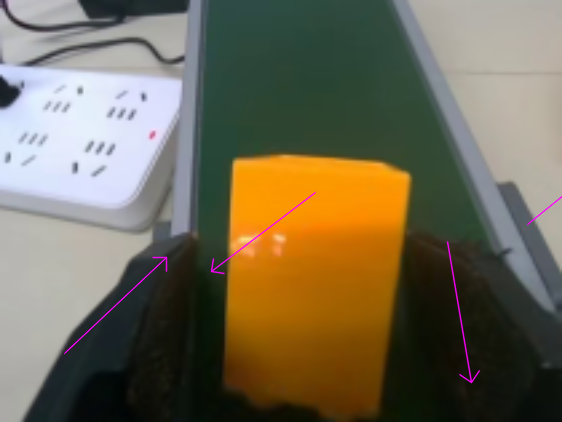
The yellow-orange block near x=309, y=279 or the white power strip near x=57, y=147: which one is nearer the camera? yellow-orange block
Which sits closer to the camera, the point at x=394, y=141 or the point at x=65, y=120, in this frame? point at x=394, y=141
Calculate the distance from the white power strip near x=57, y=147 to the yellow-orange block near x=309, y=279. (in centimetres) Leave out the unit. 20.9
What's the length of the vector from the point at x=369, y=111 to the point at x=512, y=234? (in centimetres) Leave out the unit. 5.8
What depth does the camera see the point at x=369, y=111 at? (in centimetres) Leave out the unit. 13.7
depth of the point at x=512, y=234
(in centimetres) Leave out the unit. 11.3
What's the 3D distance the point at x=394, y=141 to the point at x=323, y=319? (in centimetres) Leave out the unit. 7.0
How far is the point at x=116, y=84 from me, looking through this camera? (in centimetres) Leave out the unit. 25.4
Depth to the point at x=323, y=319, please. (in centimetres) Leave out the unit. 8.6
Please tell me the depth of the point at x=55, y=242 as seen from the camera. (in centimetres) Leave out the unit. 22.2
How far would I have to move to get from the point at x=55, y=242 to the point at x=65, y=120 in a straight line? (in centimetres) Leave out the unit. 7.9
